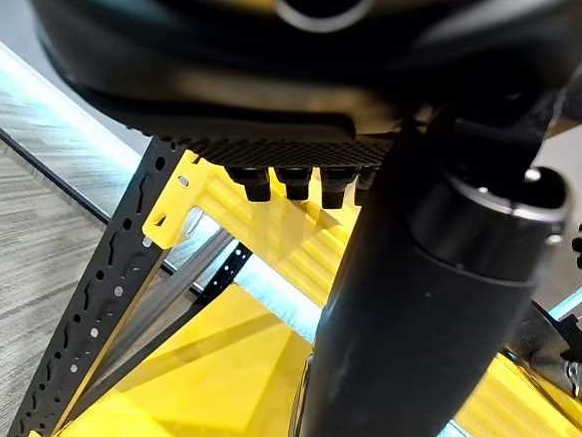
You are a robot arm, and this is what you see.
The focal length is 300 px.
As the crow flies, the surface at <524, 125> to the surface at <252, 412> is 56.2cm.
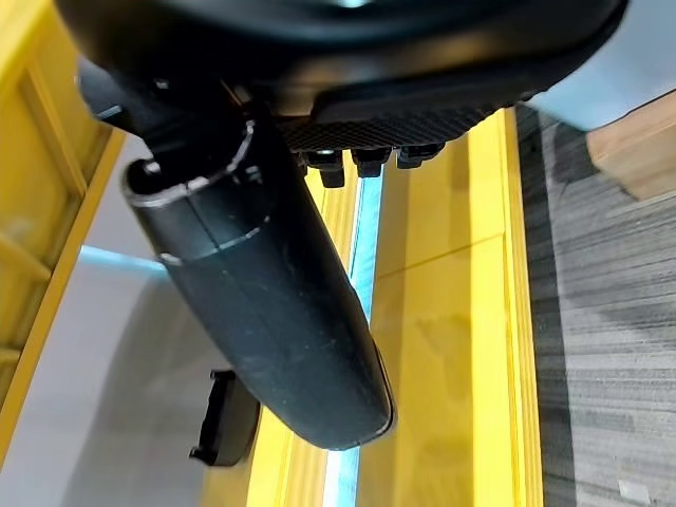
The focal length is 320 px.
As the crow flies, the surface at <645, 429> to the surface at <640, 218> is 39.3cm.
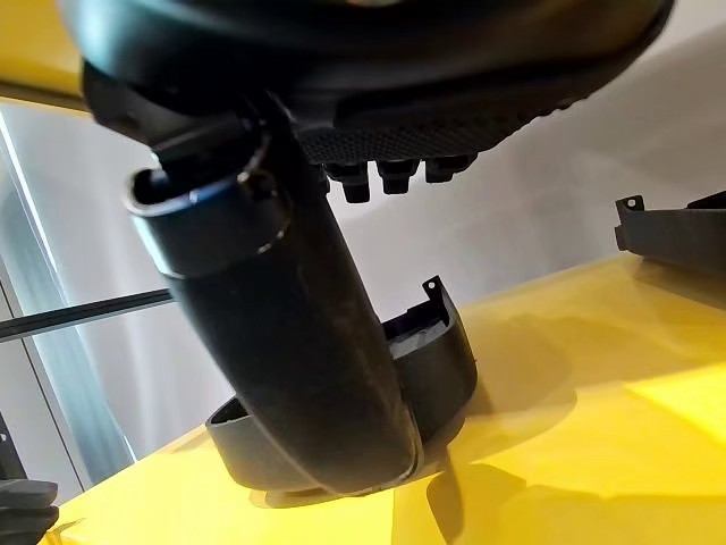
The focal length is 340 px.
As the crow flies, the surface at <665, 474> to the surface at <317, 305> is 11.1cm.
